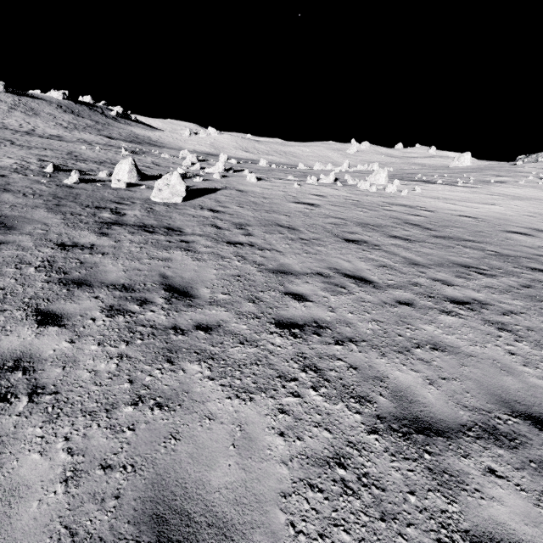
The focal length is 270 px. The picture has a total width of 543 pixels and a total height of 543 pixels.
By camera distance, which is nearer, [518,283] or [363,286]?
[363,286]

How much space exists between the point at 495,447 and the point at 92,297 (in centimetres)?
599

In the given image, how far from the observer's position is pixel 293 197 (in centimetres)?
1633

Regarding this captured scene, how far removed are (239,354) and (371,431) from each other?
186 centimetres

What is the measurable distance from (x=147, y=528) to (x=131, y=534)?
0.10 meters

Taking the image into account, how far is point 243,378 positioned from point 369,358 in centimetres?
191

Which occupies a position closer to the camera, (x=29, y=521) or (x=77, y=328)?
(x=29, y=521)

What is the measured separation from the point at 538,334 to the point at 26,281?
31.3ft

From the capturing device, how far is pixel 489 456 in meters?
2.84

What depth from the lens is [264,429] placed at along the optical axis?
2.85 meters

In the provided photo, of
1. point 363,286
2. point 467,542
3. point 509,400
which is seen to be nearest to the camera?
point 467,542

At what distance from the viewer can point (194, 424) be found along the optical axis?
2.81 meters

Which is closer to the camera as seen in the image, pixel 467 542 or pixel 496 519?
pixel 467 542

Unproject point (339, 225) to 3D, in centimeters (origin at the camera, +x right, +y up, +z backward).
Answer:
(283, 192, -1126)

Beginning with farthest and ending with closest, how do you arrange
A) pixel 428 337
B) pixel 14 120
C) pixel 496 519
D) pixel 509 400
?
pixel 14 120 → pixel 428 337 → pixel 509 400 → pixel 496 519

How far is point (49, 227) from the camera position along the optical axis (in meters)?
7.56

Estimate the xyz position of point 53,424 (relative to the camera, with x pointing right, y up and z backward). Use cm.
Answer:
(-212, -149, -265)

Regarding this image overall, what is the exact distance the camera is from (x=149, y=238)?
7.66 m

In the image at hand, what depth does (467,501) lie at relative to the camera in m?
2.44

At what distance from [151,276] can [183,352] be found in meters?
2.52

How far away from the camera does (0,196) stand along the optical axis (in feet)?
32.2

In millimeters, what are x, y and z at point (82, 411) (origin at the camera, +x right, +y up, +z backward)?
(-1946, -1448, -2799)

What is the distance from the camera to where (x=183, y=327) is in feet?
13.9
